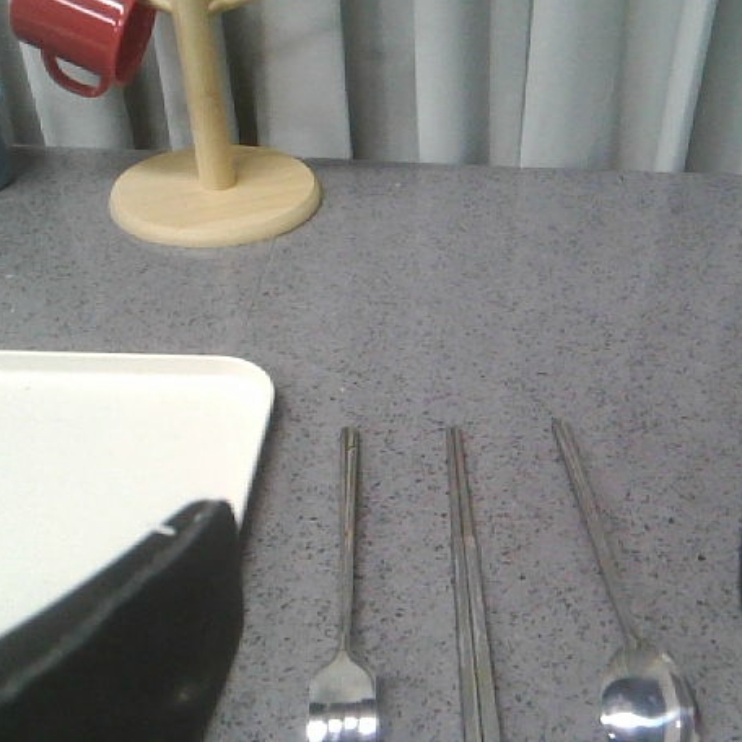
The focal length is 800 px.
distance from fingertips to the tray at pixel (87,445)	340 mm.
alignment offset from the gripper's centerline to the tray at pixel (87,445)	Left: 197 mm; down: 119 mm.
